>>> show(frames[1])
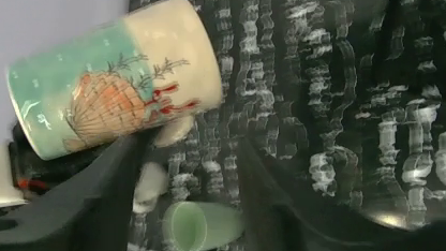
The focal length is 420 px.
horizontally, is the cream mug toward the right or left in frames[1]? left
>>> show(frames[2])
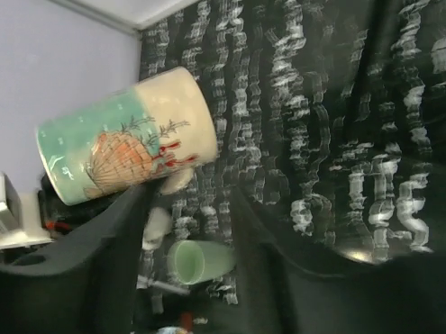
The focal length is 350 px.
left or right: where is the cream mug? left
